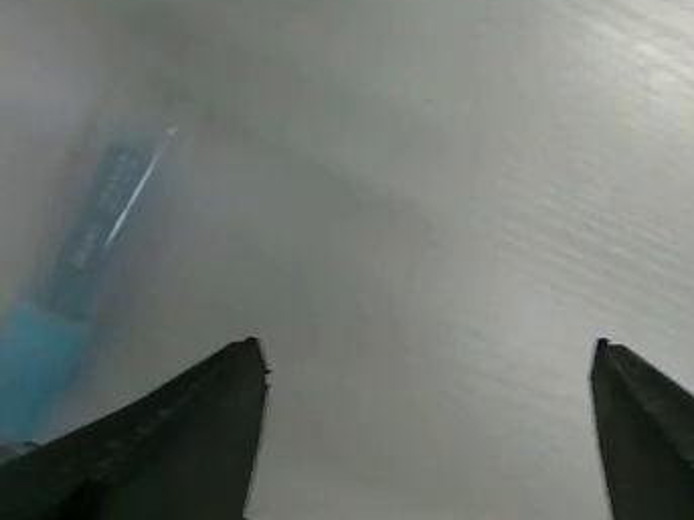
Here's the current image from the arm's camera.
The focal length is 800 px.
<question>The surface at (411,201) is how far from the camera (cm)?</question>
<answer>Approximately 23.5 centimeters.</answer>
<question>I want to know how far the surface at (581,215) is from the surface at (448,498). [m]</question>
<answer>Approximately 0.103 meters.</answer>
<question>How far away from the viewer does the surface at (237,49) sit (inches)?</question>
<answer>Approximately 9.0 inches.</answer>
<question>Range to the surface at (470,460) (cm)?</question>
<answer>Approximately 25.4 centimeters.</answer>
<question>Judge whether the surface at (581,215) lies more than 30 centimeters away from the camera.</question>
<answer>No.</answer>
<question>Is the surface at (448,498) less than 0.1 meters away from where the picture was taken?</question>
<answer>No.</answer>
